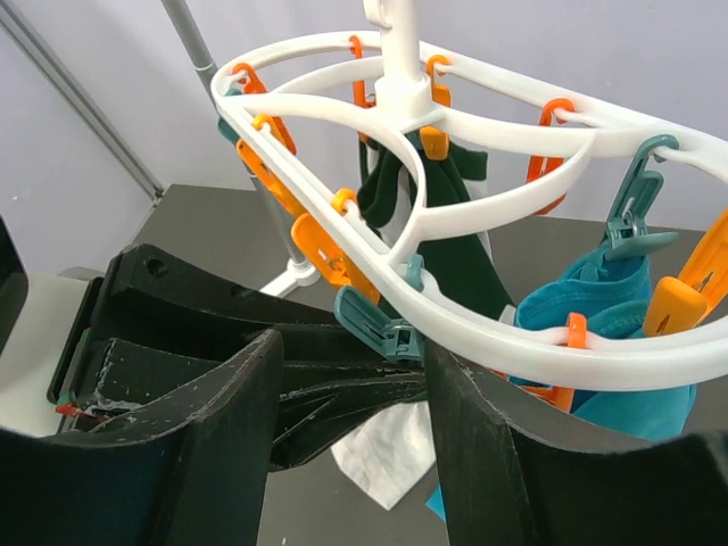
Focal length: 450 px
What's the z-distance of the surface at (85, 243) from the camera?
around 896 millimeters
Which is the more faraway one, the surface at (224, 504) or the surface at (198, 41)?
the surface at (198, 41)
Looking at this photo, what's the depth of the surface at (302, 130)?
around 771 millimeters
Going by depth from the camera, is the surface at (61, 353) the nearer one relative to the surface at (27, 154)? (yes/no)
yes
What's the camera depth reading for the surface at (283, 291)?
around 772 millimeters
Give the 3D distance separating the surface at (85, 243) and the surface at (61, 353).
around 885 millimeters
